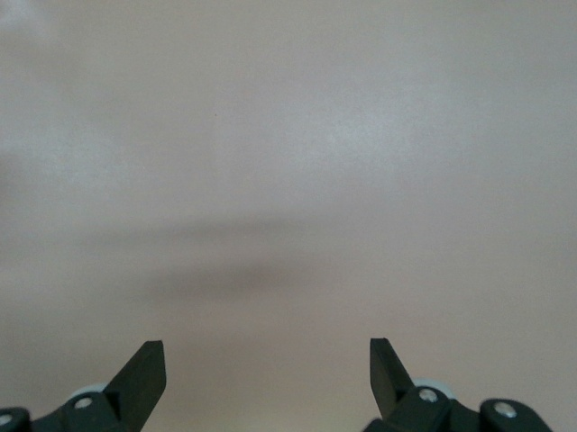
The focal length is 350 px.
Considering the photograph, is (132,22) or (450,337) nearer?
(132,22)

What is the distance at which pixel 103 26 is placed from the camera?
0.58 m

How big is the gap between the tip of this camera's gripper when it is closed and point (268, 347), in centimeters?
52.8

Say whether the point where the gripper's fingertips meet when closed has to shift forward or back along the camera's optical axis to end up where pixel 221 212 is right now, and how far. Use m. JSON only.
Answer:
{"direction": "forward", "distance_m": 0.457}

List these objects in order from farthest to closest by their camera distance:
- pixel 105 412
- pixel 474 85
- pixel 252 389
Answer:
pixel 252 389
pixel 474 85
pixel 105 412

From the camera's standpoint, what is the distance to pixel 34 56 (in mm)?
592

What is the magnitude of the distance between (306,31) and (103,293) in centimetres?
59.3

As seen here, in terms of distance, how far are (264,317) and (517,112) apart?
56.6cm

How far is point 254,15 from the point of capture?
0.57 meters

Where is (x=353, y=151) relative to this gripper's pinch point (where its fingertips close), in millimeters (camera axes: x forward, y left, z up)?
(434, -119, 173)

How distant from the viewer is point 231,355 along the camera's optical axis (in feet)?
2.17

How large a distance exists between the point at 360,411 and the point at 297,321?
0.22 meters

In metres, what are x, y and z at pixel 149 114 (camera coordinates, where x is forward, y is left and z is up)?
(0.600, 0.245, 0.178)

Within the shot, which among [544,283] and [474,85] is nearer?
[474,85]

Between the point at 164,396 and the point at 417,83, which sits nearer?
the point at 417,83

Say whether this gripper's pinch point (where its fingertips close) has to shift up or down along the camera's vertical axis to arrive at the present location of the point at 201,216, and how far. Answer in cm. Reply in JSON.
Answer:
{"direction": "up", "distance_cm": 6.1}

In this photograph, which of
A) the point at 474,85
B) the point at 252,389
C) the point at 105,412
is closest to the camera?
the point at 105,412

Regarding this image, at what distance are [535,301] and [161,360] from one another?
692mm

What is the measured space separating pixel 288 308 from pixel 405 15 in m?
0.54

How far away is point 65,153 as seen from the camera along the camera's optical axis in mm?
614

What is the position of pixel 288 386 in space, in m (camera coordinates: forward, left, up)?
(0.667, 0.004, -0.325)

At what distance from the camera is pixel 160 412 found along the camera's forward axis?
683mm

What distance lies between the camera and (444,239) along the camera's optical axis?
2.018 feet

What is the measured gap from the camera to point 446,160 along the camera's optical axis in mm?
595

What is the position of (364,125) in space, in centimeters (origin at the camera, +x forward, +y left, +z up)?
(59.0, -12.5, 15.6)

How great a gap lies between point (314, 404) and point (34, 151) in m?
0.70

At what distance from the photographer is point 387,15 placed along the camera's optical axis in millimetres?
563
